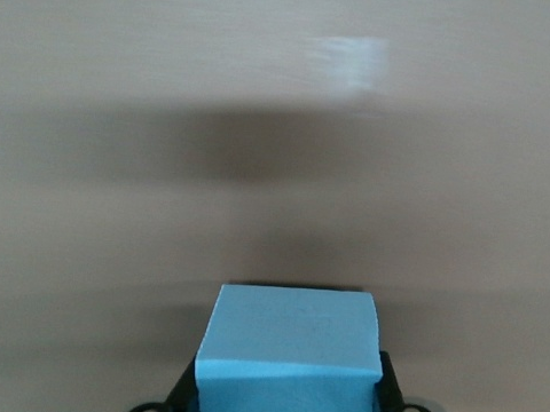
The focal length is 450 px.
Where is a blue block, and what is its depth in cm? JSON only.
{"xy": [289, 371], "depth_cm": 13.2}
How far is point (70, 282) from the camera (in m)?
0.186
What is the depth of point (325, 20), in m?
0.167
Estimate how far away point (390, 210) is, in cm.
18.8
